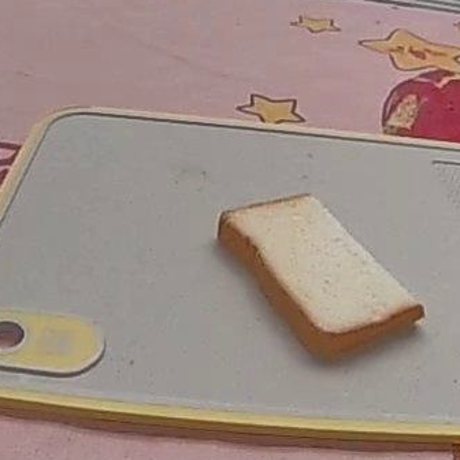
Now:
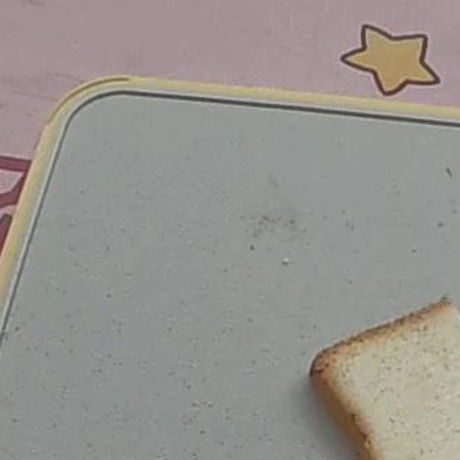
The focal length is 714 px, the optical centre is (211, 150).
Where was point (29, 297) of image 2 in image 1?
[23, 200]
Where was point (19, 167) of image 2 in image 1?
[14, 147]
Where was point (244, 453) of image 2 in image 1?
[175, 272]
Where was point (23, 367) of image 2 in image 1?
[20, 230]
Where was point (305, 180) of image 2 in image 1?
[212, 156]
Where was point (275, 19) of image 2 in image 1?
[191, 89]
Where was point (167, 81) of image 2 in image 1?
[118, 109]
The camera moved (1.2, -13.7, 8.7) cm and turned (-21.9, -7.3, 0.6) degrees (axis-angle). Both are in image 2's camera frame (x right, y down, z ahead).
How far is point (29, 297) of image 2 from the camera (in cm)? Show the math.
Same point in image 1: (23, 200)
Lens distortion: too large to triangulate
Estimated depth ~ 20.8 cm
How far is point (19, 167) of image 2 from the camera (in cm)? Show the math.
Same point in image 1: (14, 147)
Lens distortion: small
Without the rotation = (14, 147) rotated by (21.9, 7.3, -0.6) degrees = (97, -135)
Disparity in y = -135 - 167 = -302 px
Pixels from centre = -135 - 150 = -285 px
Depth = (focal length * move down - pixels from centre * move ahead) / disparity = (714 * (-13.7) - (-285) * 8.7) / (-302) = (-9781.8 - (-2479.5)) / (-302) = -7302.3 / (-302) = 24.2 cm
